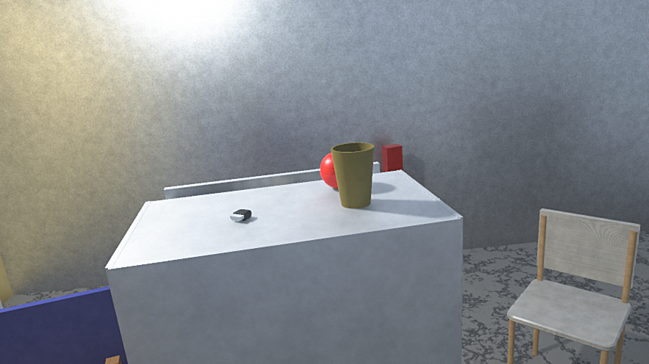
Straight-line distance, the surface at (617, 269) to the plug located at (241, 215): 2126 millimeters.
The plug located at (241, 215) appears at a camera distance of 686 millimeters.
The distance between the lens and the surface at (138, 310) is 591 millimeters.
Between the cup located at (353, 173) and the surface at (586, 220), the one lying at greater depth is the surface at (586, 220).
